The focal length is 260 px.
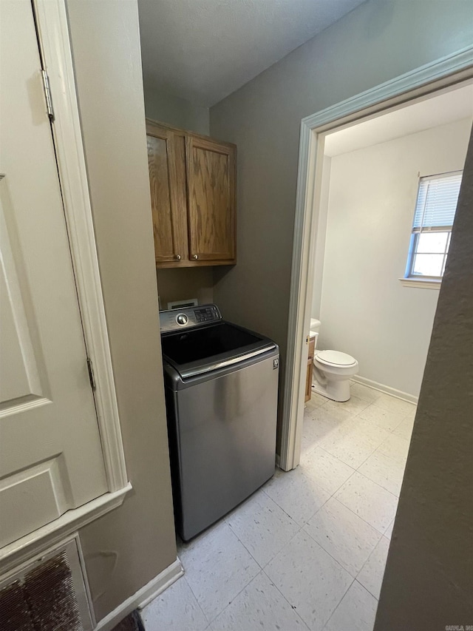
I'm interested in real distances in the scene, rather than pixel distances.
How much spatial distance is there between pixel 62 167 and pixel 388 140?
9.02 ft

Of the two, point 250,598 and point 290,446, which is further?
point 290,446

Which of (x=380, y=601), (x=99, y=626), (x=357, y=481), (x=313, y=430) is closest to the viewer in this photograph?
(x=380, y=601)

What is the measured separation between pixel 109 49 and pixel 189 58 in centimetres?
94

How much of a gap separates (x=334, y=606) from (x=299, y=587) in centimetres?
15

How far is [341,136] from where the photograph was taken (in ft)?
7.36

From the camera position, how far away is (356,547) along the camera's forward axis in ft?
4.50

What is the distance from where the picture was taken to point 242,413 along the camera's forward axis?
1409mm

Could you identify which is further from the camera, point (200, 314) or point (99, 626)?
point (200, 314)

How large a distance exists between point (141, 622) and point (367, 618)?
94 centimetres

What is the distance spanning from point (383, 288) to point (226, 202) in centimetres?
181

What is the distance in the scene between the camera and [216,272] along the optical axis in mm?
2088

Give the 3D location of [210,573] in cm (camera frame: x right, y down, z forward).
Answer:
(-13, 124, 127)

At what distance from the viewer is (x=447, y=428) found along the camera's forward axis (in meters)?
0.42

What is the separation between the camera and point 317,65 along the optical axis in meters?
1.26

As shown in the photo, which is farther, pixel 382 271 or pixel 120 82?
pixel 382 271

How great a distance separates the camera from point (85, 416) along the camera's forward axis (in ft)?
2.69

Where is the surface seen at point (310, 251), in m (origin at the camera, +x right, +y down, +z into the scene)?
(0.42, -0.36, 1.50)

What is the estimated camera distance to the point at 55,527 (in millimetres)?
823

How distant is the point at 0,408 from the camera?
0.68 m

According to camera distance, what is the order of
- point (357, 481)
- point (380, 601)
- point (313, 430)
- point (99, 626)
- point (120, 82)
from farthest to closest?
point (313, 430) > point (357, 481) > point (99, 626) > point (120, 82) > point (380, 601)

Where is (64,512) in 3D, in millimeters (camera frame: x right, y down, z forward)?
(-557, 637, 855)

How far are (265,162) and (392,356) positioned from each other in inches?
86.6
